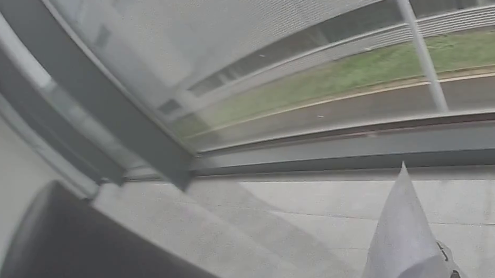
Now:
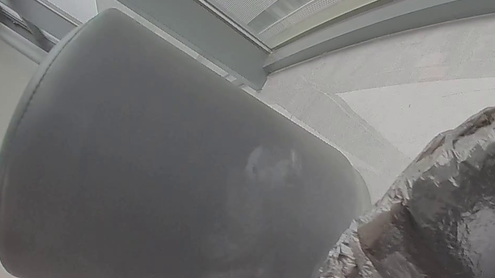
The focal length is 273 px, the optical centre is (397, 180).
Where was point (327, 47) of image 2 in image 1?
[244, 170]
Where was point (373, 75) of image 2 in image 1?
[277, 212]
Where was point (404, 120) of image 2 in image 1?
[295, 265]
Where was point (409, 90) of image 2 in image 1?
[302, 236]
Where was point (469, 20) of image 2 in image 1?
[357, 173]
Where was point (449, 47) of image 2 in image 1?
[337, 199]
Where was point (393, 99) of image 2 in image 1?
[289, 242]
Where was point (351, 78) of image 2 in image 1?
[259, 210]
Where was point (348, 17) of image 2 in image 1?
[263, 146]
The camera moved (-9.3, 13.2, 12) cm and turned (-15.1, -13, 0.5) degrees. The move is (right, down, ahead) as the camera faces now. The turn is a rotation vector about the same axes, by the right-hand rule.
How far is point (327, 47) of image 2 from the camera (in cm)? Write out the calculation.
Same point in image 1: (244, 170)
Lens distortion: too large to triangulate
Depth by eye ≈ 72.0 cm
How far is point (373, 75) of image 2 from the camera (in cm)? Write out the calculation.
Same point in image 1: (277, 212)
Lens distortion: too large to triangulate
Depth by eye ≈ 57.6 cm
